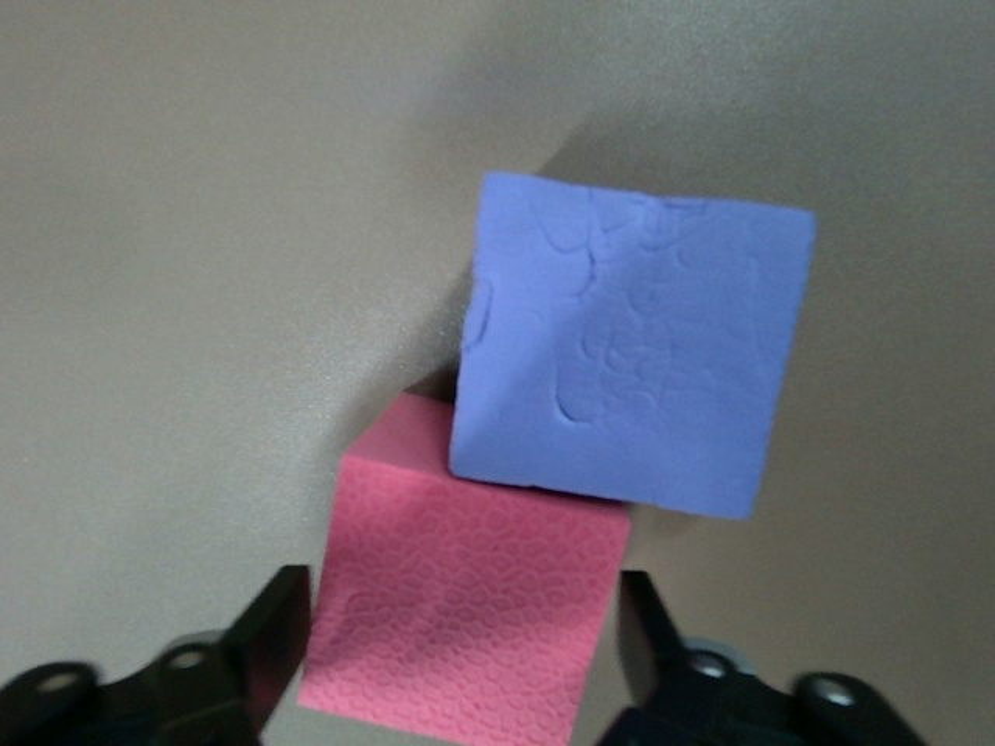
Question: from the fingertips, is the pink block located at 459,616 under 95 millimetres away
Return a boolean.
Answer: True

